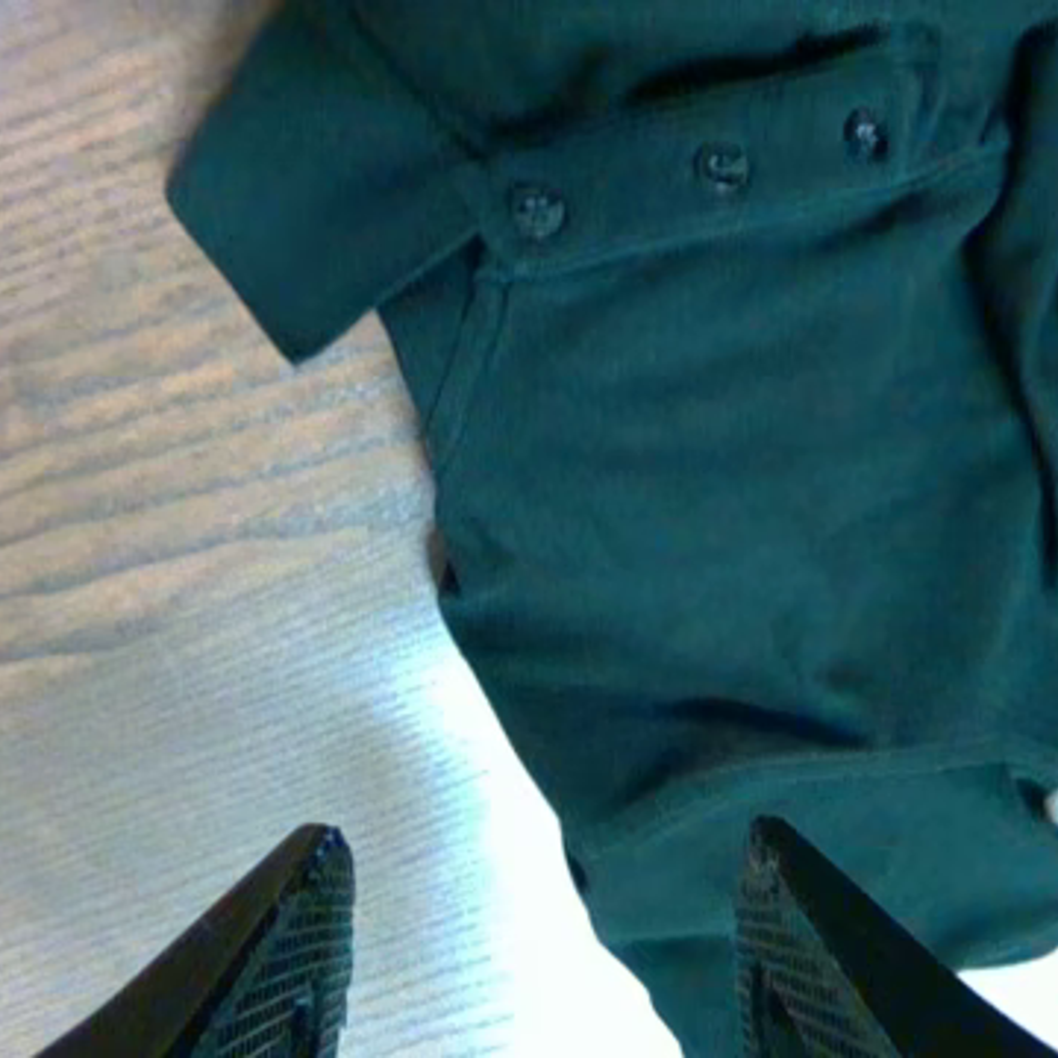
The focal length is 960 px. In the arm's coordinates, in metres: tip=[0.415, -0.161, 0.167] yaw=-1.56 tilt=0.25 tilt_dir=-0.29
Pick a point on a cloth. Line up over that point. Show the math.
Cloth: at (915, 304)
Spot straight below the gripper: (473, 541)
Error right in the image ~ 0.110 m
Error up in the image ~ 0.059 m
Image right, in the arm's axes = (cos(yaw), sin(yaw)) = (cos(-1.56), sin(-1.56)) = (0.011, -1.000)
Image up, in the arm's axes = (-sin(yaw), cos(yaw)) = (1.000, 0.011)
Move = error right * image right + error up * image up = 0.110 * (0.011, -1.000) + 0.059 * (1.000, 0.011) = (0.060, -0.109) m
Goal = tip + move = (0.415, -0.161) + (0.060, -0.109) = (0.475, -0.270) m
Distance to move = sqrt(0.060**2 + (-0.109)**2) = 0.124 m
Lined up before moving (within 0.02 m)? 0.124 >= 0.02, so no
